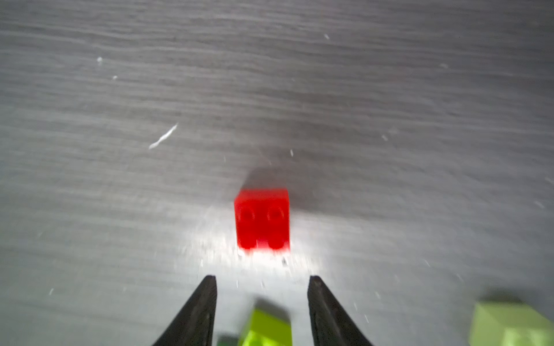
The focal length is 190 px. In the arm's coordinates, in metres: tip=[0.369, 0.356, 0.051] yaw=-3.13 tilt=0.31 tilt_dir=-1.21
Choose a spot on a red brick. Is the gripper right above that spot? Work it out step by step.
Red brick: pixel (262, 220)
Spot straight below the gripper: (275, 240)
Offset right in the picture ~ -0.007 m
Offset up in the picture ~ 0.023 m
Picture right, in the arm's axes = (cos(yaw), sin(yaw)) = (cos(-3.13), sin(-3.13)) = (-1.000, -0.012)
Picture up, in the arm's axes = (-sin(yaw), cos(yaw)) = (0.012, -1.000)
Move = offset right * picture right + offset up * picture up = -0.007 * (-1.000, -0.012) + 0.023 * (0.012, -1.000) = (0.007, -0.023) m
Target = tip + move = (0.369, 0.356) + (0.007, -0.023) = (0.376, 0.333) m
Length of the move = sqrt(0.007**2 + (-0.023)**2) = 0.024 m
Lined up (within 0.02 m)? 0.024 >= 0.02, so no
